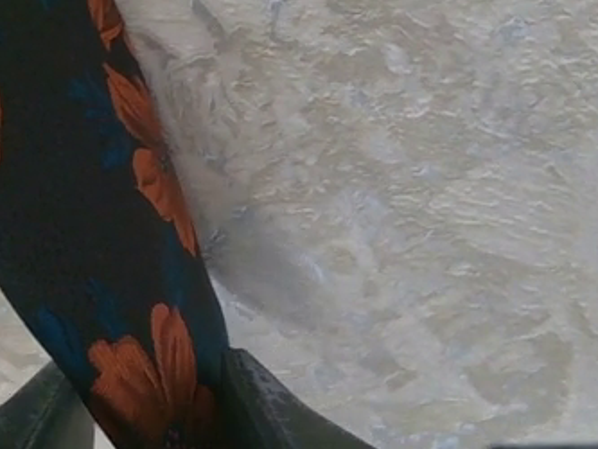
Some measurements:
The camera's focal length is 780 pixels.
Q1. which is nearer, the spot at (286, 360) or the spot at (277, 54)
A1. the spot at (277, 54)

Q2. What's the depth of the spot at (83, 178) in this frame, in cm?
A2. roughly 13.0cm

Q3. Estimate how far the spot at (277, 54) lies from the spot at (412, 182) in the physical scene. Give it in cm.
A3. roughly 4.3cm

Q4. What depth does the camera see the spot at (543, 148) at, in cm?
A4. roughly 18.0cm

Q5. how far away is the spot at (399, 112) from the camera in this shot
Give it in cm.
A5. roughly 17.5cm

